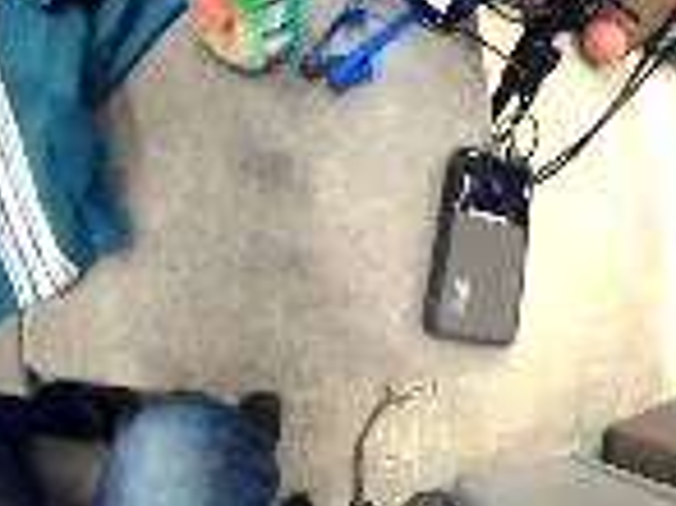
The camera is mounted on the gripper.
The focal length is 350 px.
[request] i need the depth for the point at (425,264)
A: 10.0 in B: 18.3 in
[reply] A: 10.0 in
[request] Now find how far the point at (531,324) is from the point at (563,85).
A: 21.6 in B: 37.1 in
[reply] B: 37.1 in
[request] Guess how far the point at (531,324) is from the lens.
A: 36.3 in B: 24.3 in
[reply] A: 36.3 in
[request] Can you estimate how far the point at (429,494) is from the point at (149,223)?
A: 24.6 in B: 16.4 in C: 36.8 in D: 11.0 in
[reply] C: 36.8 in
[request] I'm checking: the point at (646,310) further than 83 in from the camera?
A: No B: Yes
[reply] A: No
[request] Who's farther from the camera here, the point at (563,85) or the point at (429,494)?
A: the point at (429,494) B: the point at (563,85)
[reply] B: the point at (563,85)
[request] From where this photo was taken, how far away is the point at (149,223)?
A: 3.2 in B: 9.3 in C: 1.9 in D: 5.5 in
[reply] B: 9.3 in
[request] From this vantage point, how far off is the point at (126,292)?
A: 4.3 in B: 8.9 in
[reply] B: 8.9 in
